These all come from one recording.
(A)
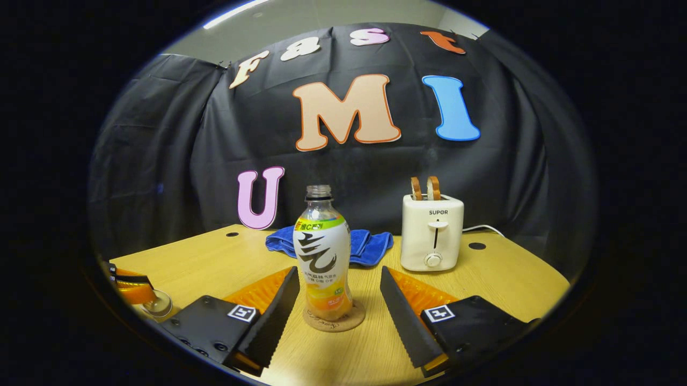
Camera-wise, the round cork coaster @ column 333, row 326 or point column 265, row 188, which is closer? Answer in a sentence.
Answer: The round cork coaster @ column 333, row 326 is nearer the lens.
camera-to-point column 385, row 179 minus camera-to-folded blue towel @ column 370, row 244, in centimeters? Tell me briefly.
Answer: Roughly 8.5 centimeters farther from the camera.
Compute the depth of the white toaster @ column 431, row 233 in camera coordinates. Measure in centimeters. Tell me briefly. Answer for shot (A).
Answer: Close to 28.9 centimeters.
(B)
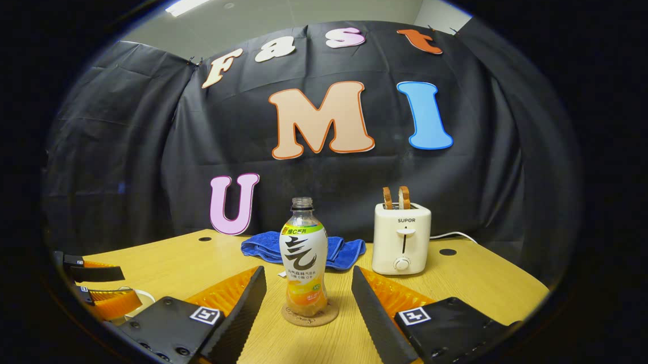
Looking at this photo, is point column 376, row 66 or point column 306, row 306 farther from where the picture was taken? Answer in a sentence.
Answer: It would be point column 376, row 66.
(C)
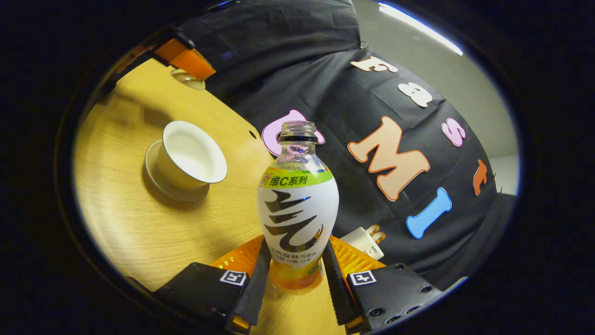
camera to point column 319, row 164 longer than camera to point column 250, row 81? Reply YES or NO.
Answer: NO
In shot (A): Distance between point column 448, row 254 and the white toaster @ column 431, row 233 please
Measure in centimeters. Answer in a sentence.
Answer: That's roughly 6.7 centimeters.
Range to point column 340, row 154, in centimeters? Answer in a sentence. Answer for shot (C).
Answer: I'd estimate 70.1 centimeters.
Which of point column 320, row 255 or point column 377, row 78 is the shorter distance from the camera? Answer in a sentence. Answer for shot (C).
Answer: That's point column 320, row 255.
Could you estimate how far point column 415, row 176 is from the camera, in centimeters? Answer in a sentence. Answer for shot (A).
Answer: That's 52.5 centimeters.
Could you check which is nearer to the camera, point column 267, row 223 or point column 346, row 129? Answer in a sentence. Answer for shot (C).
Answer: I'd say point column 267, row 223.
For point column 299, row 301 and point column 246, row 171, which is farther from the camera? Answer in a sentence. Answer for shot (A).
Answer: Point column 246, row 171 is farther.
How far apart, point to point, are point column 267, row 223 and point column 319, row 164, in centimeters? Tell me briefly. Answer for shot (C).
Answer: Somewhere around 5.5 centimeters.
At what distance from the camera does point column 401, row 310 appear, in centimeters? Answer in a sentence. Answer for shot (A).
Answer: That's 8.4 centimeters.
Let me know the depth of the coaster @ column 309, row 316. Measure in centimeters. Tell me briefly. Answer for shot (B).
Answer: Depth: 21.3 centimeters.
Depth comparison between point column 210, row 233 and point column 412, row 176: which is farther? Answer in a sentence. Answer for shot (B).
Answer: My answer is point column 210, row 233.
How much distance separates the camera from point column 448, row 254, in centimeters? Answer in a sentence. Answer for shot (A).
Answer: I'd say 28.0 centimeters.
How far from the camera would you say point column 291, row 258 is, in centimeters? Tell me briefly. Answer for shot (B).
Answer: Roughly 19.9 centimeters from the viewpoint.
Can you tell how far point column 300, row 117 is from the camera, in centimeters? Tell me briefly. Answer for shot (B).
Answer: 65.0 centimeters or so.
